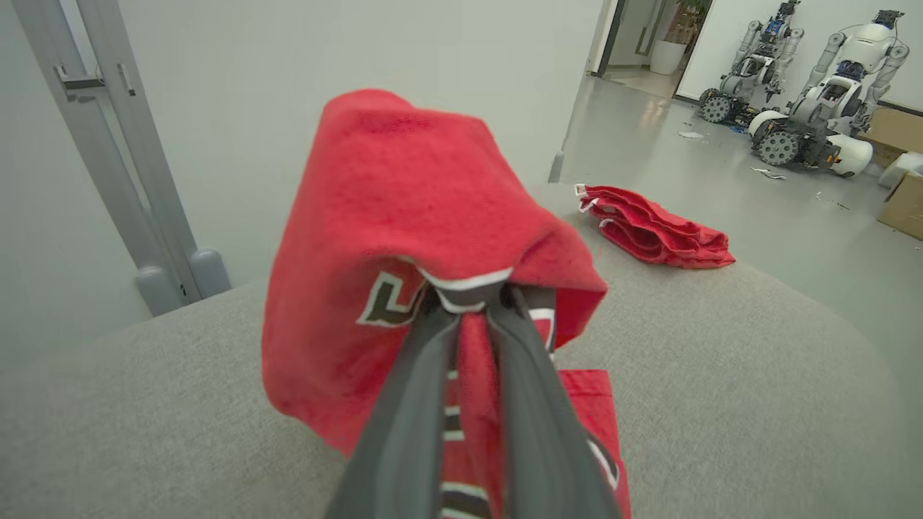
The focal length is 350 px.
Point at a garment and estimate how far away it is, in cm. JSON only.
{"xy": [658, 236], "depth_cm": 39.3}
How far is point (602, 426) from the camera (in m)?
0.230
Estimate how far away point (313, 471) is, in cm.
19.6
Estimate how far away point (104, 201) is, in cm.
40.9
